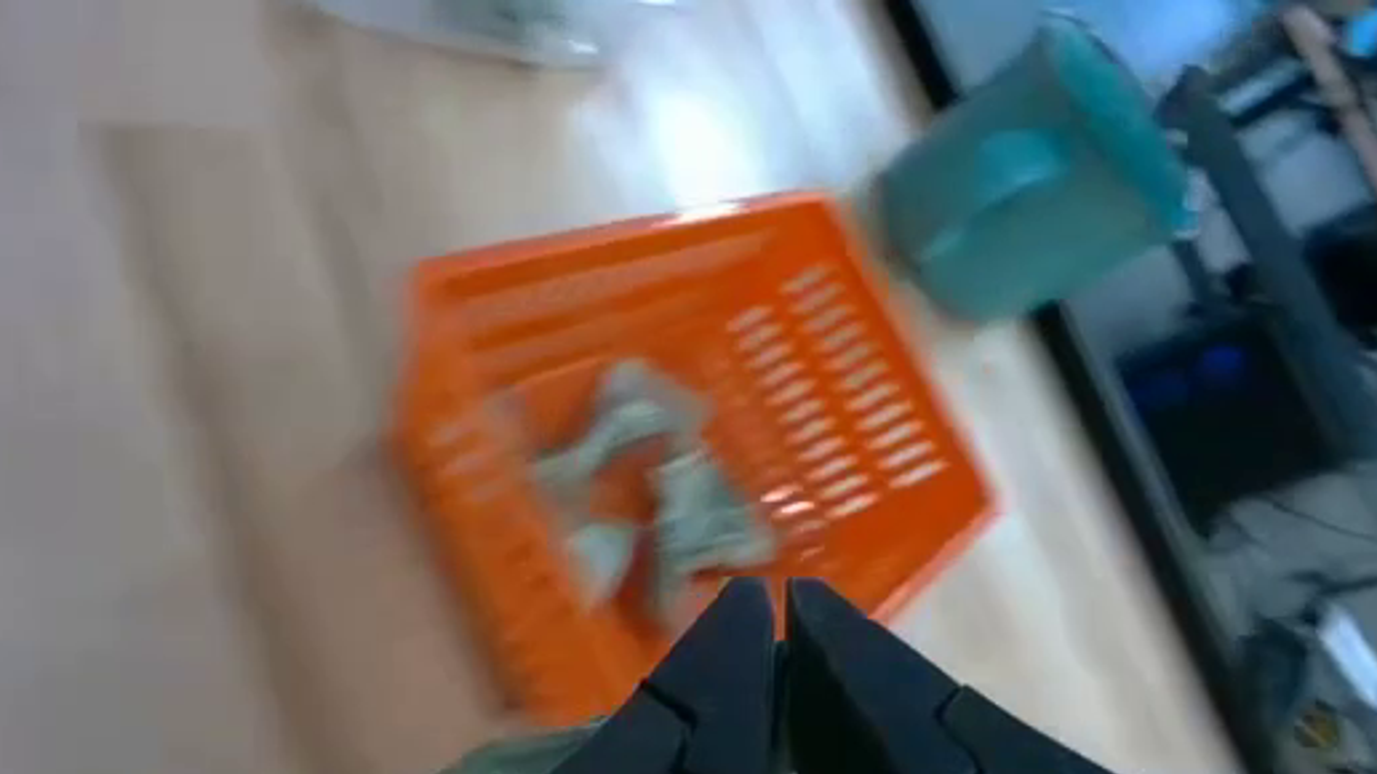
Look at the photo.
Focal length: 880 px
Input: What's the distance from my viewpoint to the orange basket? [cm]
Output: 27.9 cm
Input: How wide do my fingers need to spread to hold the teal cup? [cm]
Output: 9.5 cm
Input: Next: overall length of the teal cup. [cm]
Output: 13.8 cm
